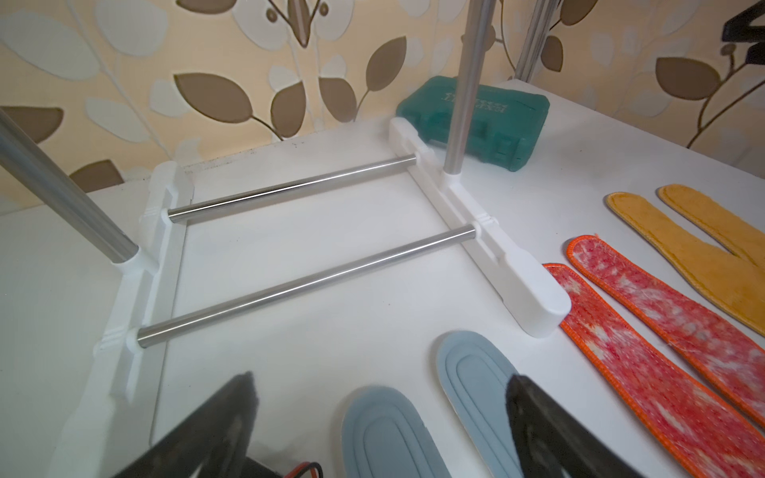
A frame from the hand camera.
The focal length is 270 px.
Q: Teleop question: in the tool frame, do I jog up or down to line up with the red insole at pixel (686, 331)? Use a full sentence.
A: To aim directly at the red insole at pixel (686, 331), the end effector must shift, in its own frame, down.
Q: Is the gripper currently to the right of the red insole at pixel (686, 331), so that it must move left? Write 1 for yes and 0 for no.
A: 0
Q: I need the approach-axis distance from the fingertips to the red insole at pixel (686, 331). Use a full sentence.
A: The forward distance from the fingertips along the tool axis to the red insole at pixel (686, 331) is 12.9 cm.
